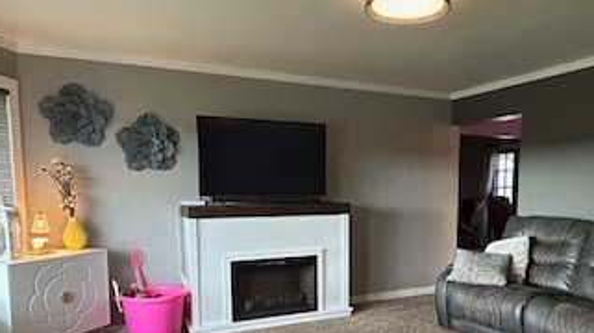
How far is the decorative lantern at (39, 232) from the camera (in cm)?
350.0
